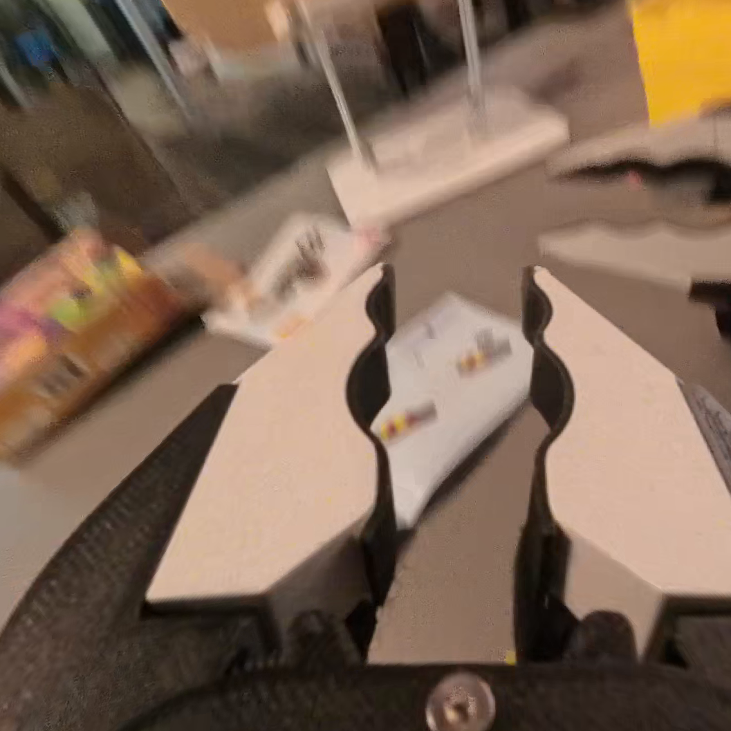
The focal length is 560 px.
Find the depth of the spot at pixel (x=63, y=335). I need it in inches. 17.0 inches from the camera.
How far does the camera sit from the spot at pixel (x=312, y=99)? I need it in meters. Roughly 3.326 meters from the viewpoint.
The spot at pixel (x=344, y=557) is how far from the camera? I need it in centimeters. That's 7.1 centimeters.
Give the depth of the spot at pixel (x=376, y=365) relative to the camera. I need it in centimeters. Approximately 10.4 centimeters.
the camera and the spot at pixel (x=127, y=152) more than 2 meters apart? yes
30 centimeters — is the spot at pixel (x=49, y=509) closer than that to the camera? no
